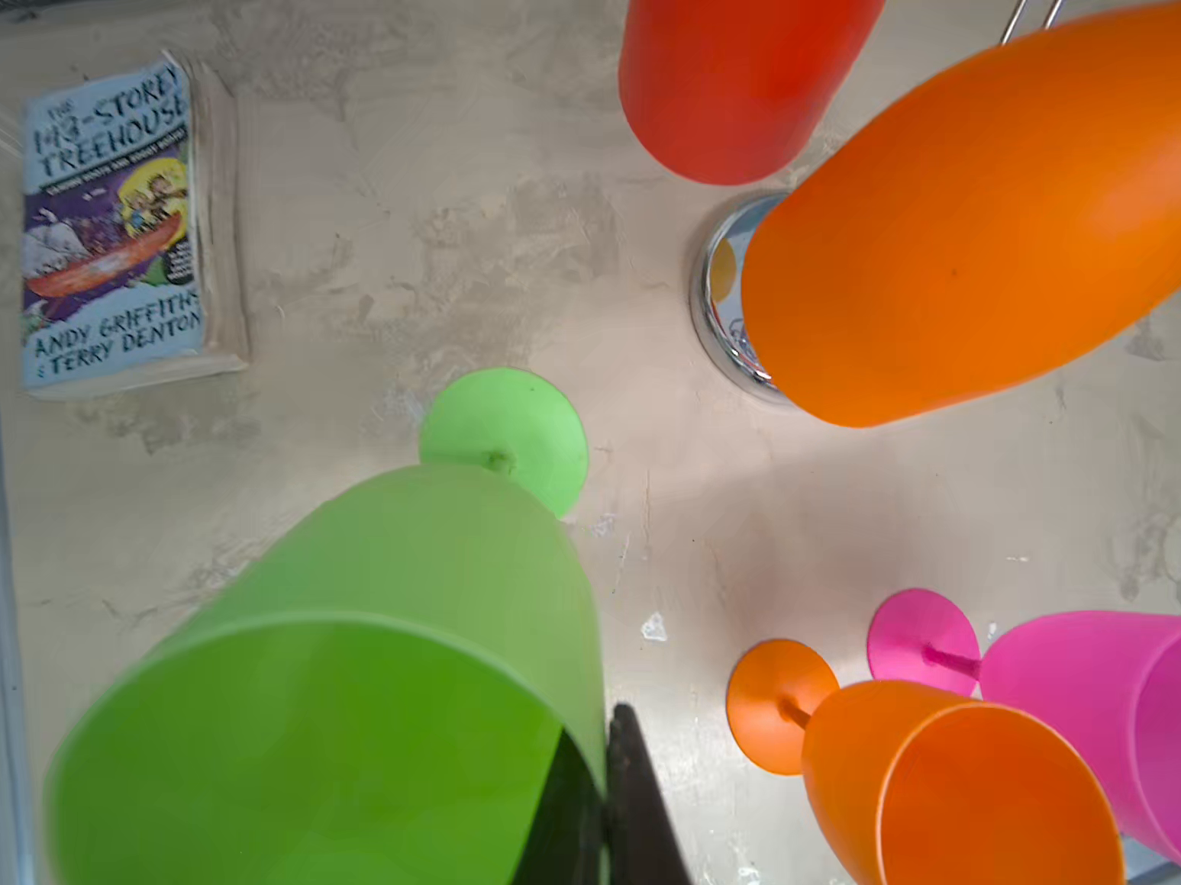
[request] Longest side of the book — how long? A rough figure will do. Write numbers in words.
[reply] twenty centimetres
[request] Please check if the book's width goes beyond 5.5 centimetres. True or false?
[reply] true
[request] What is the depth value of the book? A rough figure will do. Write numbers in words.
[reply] thirty-two centimetres
